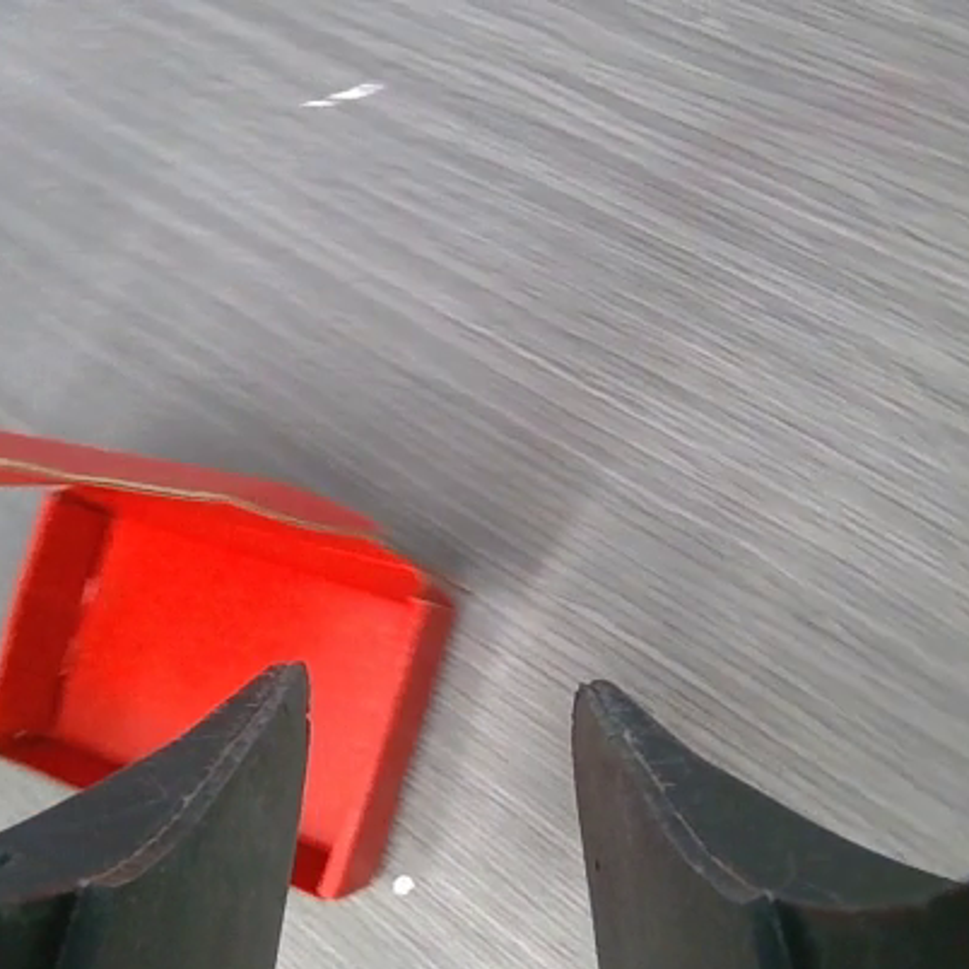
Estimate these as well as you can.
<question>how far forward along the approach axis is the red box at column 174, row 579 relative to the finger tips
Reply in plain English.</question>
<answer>I'd say 10.5 centimetres.</answer>
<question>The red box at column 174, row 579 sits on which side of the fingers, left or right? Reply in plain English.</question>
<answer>I'm going with left.</answer>
